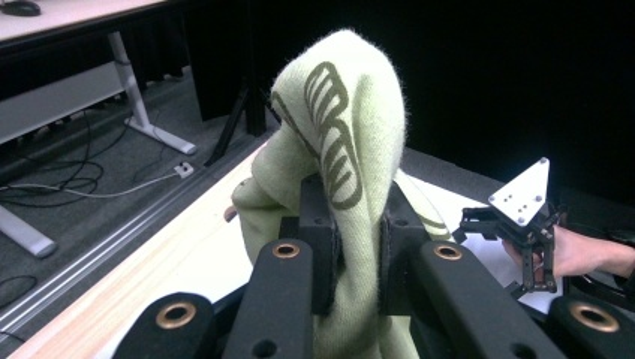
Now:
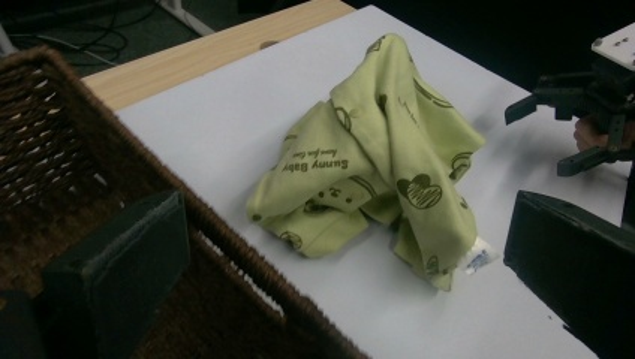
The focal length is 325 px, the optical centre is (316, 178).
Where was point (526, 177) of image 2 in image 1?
hidden
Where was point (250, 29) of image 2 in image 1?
[214, 196]
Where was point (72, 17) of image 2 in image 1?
[48, 157]
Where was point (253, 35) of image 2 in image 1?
[217, 203]
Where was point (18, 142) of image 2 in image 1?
out of view
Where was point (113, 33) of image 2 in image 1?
[88, 164]
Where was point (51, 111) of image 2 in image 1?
out of view
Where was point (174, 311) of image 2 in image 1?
out of view
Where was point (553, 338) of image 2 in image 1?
out of view
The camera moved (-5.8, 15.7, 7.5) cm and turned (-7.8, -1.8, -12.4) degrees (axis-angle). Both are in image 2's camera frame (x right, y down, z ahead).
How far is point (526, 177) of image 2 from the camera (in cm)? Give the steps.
Same point in image 1: hidden, so can't triangulate
Depth by eye ≈ 40.5 cm
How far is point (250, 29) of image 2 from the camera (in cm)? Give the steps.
Same point in image 1: (214, 196)
Lens distortion: small
With the camera's turn undone = (214, 196) rotated by (7.8, 1.8, 12.4) degrees = (228, 131)
Parallax in y = 131 - 29 = 102 px
Pixels from centre = 131 - 178 = -47 px
Depth = (focal length · move down - pixels from centre · move ahead) / parallax = (325 · 15.7 - (-47) · 7.5) / 102 = (5102.5 - (-352.5)) / 102 = 5455 / 102 = 53.5 cm
